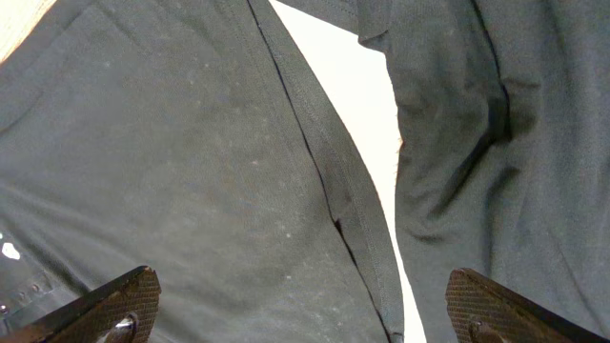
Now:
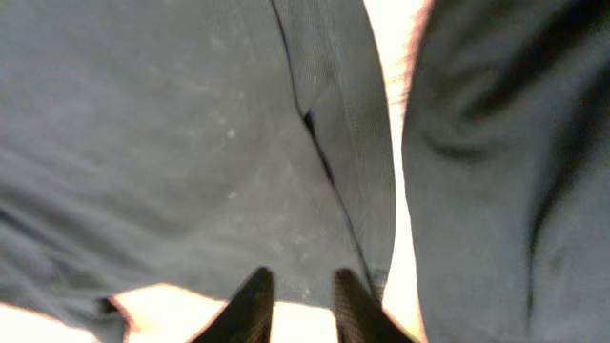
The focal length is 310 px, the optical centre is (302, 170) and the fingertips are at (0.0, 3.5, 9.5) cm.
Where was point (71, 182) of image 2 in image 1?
[167, 277]
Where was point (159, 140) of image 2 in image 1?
[238, 242]
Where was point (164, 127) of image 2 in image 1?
[243, 233]
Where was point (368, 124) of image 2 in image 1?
[374, 225]
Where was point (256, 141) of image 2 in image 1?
[305, 239]
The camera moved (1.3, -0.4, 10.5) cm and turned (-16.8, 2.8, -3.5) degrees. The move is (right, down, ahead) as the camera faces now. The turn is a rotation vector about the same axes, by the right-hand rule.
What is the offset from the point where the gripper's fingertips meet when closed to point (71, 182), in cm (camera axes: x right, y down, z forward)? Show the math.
Match in image 1: (167, 277)
Lens distortion: small
With the camera's turn undone = (167, 277) rotated by (16.8, -2.8, 3.5) degrees = (153, 175)
Shift in x = 153 - 71 = 82 px
Pixels from centre = 153 - 302 = -149 px
Depth = (focal length × move right - pixels from centre × move ahead) / shift = (310 × 1.3 - (-149) × 10.5) / 82 = (403 - (-1564.5)) / 82 = 1967.5 / 82 = 24.0 cm
Right of the camera ≈ -18.1 cm
Down from the camera ≈ 1.0 cm
Offset = (right, down, depth) - fingertips = (-18.1, 1.0, 24.0) - (0.0, 3.5, 9.5) = (-18.1, -2.5, 14.5) cm
Between the fingers? no
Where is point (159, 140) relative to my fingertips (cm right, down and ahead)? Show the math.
Match in image 1: (238, 242)
Lens distortion: small
With the camera's turn undone = (238, 242) rotated by (16.8, -2.8, 3.5) degrees = (222, 146)
Shift in x = 222 - 159 = 63 px
Pixels from centre = 222 - 302 = -80 px
Depth = (focal length × move right - pixels from centre × move ahead) / shift = (310 × 1.3 - (-80) × 10.5) / 63 = (403 - (-840)) / 63 = 1243 / 63 = 19.7 cm
Right of the camera = (x - centre x) × depth / focal length = (159 - 302) × 19.7 / 310 = -9.1 cm
Down from the camera = (y - centre y) × depth / focal length = (140 - 170) × 19.7 / 310 = -1.9 cm
Offset = (right, down, depth) - fingertips = (-9.1, -1.9, 19.7) - (0.0, 3.5, 9.5) = (-9.1, -5.4, 10.2) cm
Between the fingers? no
